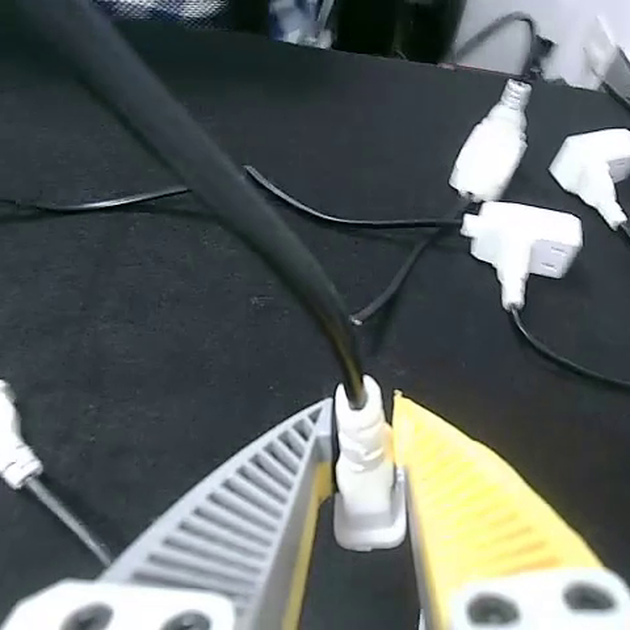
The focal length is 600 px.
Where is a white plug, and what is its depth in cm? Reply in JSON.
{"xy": [523, 239], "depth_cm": 29.4}
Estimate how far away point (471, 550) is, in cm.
8.6
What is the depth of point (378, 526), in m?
0.124
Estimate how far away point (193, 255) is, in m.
0.284
